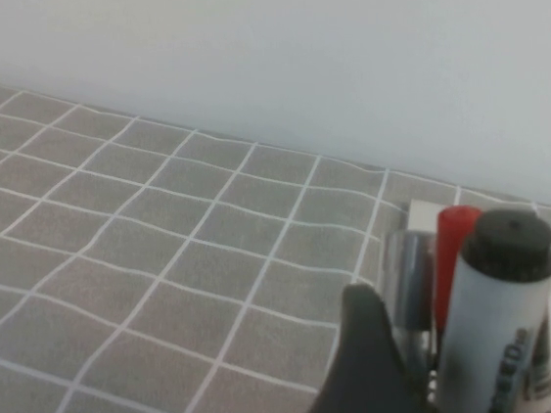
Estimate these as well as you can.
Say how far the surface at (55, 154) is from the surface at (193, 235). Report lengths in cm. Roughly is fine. approximately 13 centimetres
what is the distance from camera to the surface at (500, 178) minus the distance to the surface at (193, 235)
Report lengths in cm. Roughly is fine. approximately 7 centimetres
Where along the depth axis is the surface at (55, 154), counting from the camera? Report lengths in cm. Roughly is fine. approximately 40 centimetres
